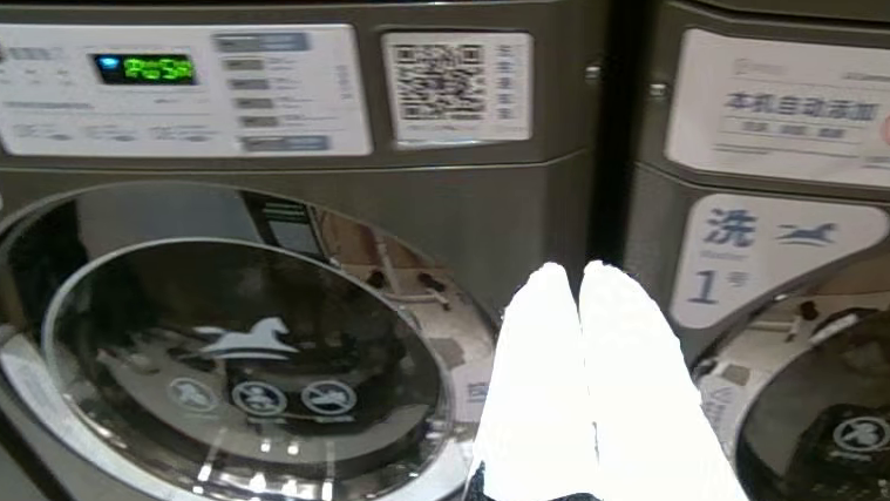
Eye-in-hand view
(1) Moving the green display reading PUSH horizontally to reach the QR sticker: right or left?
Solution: right
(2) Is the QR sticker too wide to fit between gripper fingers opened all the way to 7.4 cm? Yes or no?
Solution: Yes
